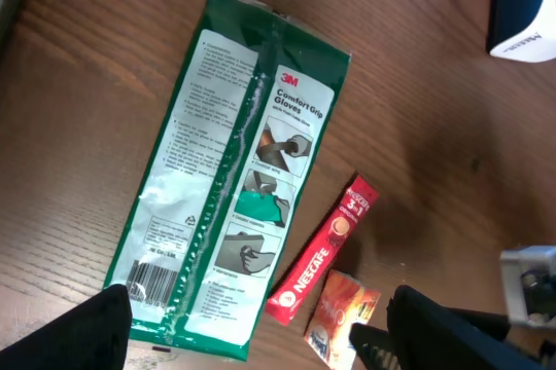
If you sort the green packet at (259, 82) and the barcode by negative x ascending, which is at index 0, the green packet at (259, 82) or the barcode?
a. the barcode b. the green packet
b. the green packet
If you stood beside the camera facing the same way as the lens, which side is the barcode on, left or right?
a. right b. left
b. left
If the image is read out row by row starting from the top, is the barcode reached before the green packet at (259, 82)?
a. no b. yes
a. no
